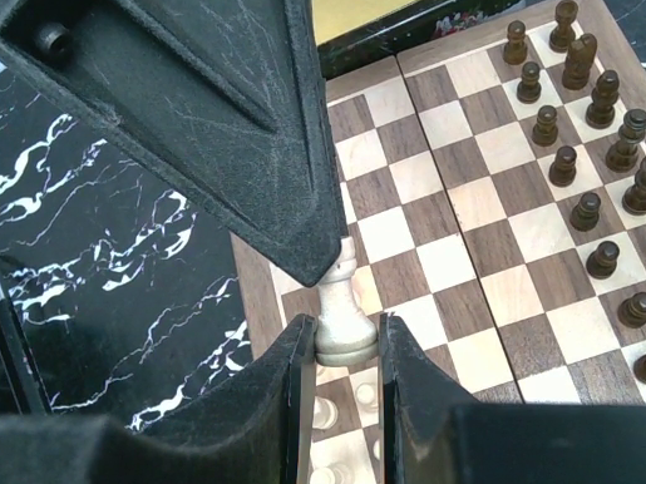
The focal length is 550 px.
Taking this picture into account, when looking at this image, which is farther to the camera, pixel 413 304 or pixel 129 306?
pixel 129 306

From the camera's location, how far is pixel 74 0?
4.41 inches

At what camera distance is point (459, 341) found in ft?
0.980

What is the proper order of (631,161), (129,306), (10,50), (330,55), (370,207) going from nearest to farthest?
1. (10,50)
2. (631,161)
3. (370,207)
4. (330,55)
5. (129,306)

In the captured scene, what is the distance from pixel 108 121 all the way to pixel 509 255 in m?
0.248

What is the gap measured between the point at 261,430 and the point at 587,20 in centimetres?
37.2

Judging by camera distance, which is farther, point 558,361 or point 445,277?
point 445,277

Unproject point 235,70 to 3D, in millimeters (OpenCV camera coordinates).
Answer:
(-18, -36, 119)

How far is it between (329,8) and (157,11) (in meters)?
0.363

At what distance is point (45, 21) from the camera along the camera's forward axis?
0.363ft

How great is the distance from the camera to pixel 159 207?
43.1 cm

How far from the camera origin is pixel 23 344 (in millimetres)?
427

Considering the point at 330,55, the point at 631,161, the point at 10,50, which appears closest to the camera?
the point at 10,50

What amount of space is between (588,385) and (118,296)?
0.323 m

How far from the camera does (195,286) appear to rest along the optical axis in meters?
0.396

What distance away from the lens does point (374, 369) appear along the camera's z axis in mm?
308

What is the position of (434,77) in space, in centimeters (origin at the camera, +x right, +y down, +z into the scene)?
(7.7, -11.2, 36.8)

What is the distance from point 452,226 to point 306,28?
8.88 inches

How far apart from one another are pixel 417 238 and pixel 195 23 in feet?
0.759

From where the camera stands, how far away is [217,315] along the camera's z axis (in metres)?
0.381

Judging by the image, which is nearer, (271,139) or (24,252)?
(271,139)

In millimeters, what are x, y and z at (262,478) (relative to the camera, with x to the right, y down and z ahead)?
(-9, 35, 81)

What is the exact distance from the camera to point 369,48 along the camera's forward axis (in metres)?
0.383
